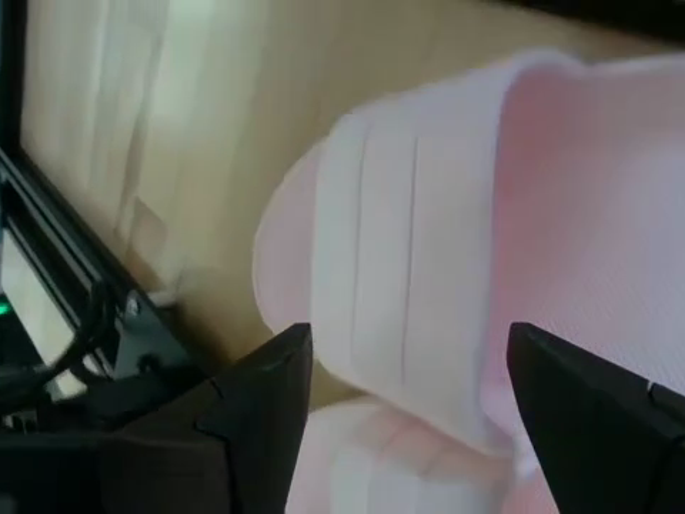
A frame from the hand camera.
The distance from the camera to the point at (170, 276) minus the distance to the point at (217, 54) comes out to 5 centimetres.
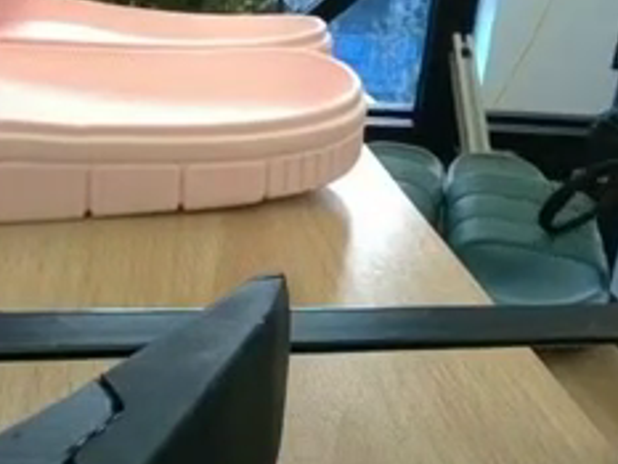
The distance from the camera to the point at (290, 165) minus the distance to the point at (240, 462) comes out to 17 centimetres.
